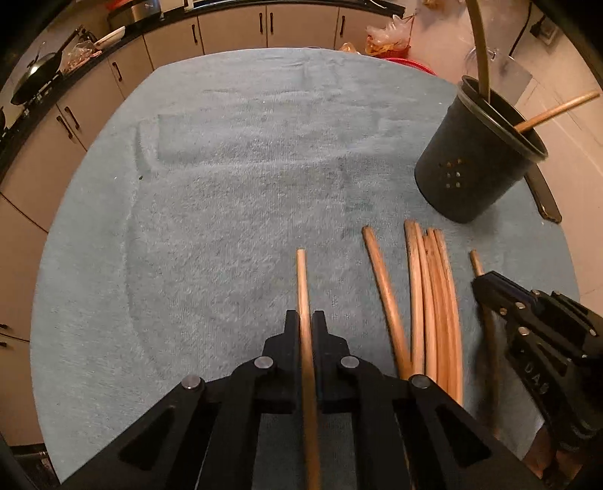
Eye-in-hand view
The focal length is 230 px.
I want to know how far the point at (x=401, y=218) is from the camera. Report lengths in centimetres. 15.6 cm
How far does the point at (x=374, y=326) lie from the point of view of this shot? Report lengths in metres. 0.127 m
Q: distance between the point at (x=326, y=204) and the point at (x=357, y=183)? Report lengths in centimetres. 3.2 cm
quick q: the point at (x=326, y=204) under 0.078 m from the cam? No
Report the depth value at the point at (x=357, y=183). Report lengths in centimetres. 16.4 cm
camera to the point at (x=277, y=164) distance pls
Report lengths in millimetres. 166 mm
